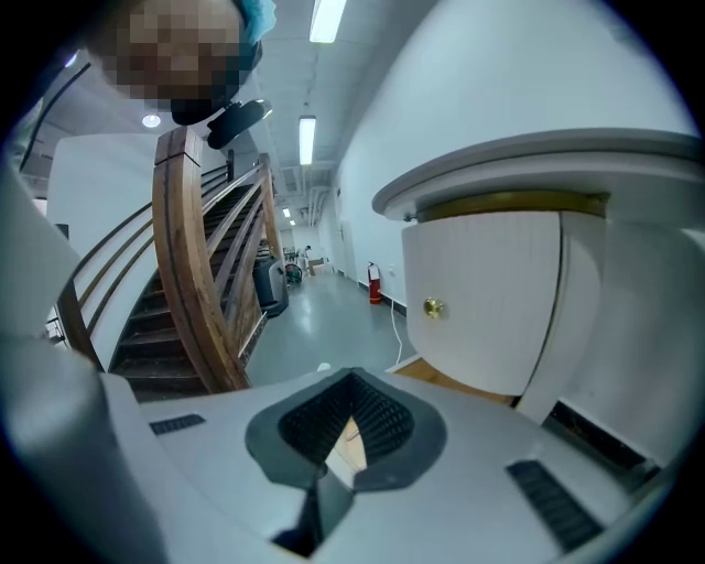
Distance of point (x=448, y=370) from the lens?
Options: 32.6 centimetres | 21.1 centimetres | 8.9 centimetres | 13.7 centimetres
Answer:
21.1 centimetres
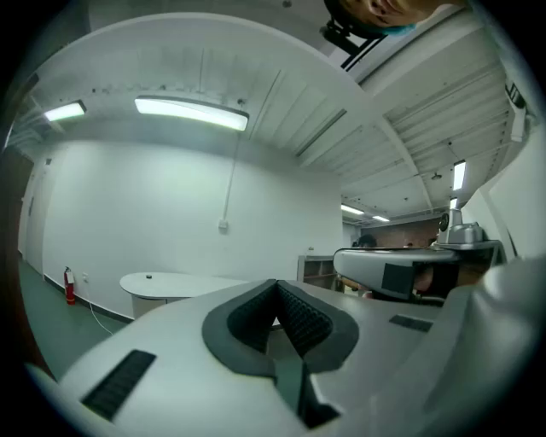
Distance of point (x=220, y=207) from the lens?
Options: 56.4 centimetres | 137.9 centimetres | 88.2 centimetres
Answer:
137.9 centimetres
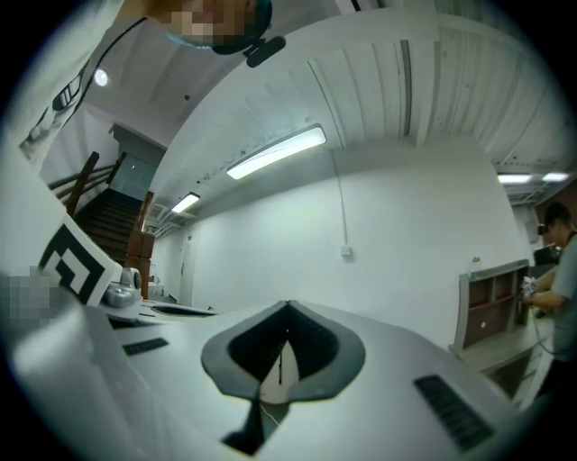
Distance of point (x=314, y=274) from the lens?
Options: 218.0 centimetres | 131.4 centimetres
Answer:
131.4 centimetres
